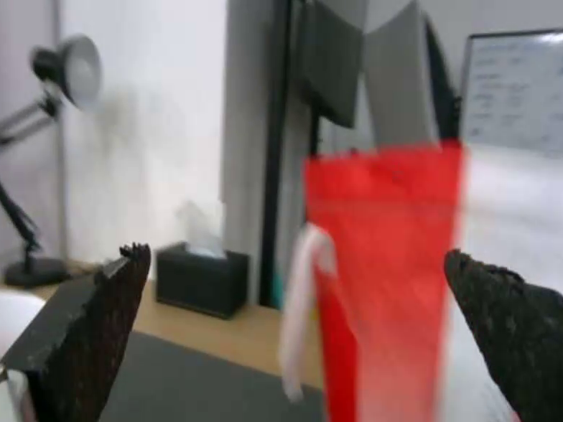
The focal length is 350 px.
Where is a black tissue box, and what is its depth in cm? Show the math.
Position in the image: (205, 284)
Endpoints: (156, 271), (247, 288)
Size in the image = √((247 − 156)² + (288 − 271)²) = 93 px
Physical size ≈ 21.7 cm
Distance from the camera = focal length × physical size / size in the image = 350 × 21.7 / 93 = 81.7 cm
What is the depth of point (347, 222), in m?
0.228
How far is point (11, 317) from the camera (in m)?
0.522
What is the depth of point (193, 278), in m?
0.802
